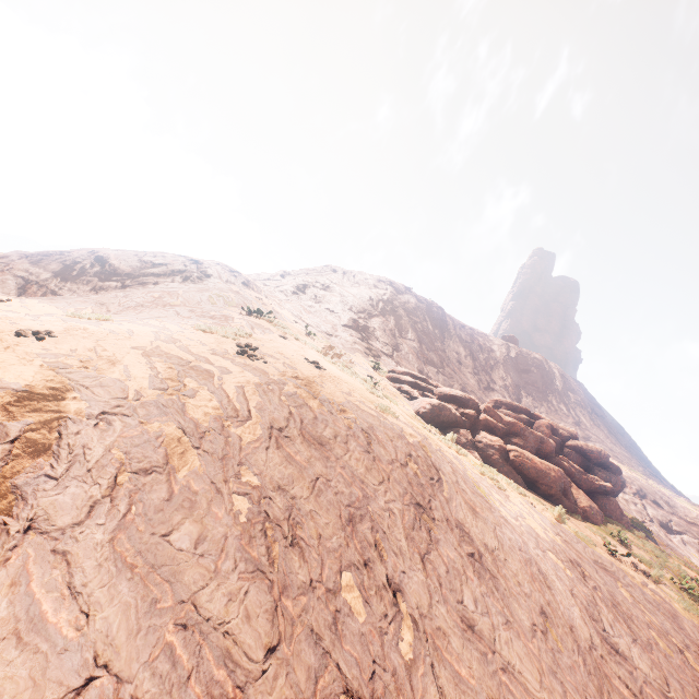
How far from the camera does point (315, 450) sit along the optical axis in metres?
5.84

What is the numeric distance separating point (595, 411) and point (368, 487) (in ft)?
222

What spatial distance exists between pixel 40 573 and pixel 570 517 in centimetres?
1619

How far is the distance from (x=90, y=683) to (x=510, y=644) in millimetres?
5302

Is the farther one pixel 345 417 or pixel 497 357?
pixel 497 357

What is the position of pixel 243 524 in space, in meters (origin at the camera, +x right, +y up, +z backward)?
(-1.18, -1.95, -3.88)

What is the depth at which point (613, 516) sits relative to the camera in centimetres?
1678

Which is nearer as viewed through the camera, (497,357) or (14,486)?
(14,486)

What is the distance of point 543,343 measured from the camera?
7181cm

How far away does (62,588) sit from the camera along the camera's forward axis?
8.20ft

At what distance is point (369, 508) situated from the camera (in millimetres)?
5441

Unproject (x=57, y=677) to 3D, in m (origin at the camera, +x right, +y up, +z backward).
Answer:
(-1.80, -2.03, -2.16)

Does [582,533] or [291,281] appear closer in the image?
[582,533]

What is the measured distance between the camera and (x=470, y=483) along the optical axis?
8.20 meters

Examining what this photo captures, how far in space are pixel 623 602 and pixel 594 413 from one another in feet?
198

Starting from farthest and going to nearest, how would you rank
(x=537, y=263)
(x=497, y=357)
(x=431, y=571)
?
(x=537, y=263) > (x=497, y=357) > (x=431, y=571)

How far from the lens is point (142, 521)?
3.24 meters

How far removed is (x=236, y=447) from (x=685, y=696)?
32.1 feet

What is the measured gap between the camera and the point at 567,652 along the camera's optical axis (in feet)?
18.7

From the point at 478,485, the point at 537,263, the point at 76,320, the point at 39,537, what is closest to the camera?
the point at 39,537

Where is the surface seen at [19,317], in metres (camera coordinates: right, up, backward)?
(-5.61, 0.55, -5.94)

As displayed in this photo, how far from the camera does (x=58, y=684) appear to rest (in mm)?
2141

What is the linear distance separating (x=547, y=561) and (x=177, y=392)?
823cm
